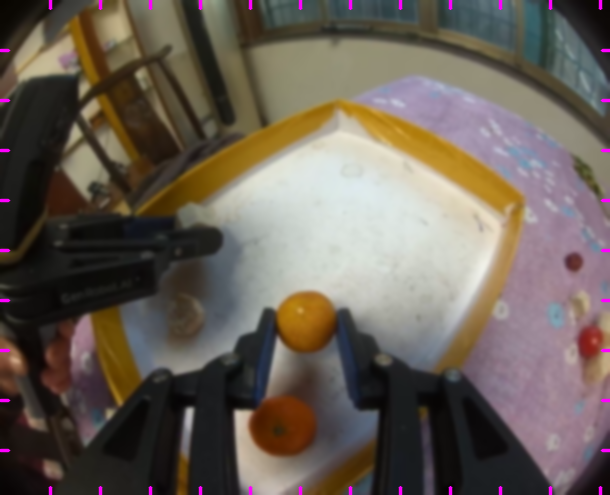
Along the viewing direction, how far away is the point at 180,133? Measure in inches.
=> About 56.3 in
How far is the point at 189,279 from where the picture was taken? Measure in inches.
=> About 6.6 in
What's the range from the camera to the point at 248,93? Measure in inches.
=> About 57.4 in
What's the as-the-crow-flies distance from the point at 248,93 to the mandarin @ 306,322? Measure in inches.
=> About 74.8 in
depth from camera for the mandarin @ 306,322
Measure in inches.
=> About 4.1 in
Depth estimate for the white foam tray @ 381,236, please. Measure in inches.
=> About 6.7 in
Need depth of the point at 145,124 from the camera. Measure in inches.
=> About 22.2 in
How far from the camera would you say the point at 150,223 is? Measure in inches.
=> About 5.7 in
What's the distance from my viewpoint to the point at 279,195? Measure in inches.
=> About 8.1 in
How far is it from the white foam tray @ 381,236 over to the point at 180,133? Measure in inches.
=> About 72.2 in
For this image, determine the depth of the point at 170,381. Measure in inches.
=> About 2.4 in
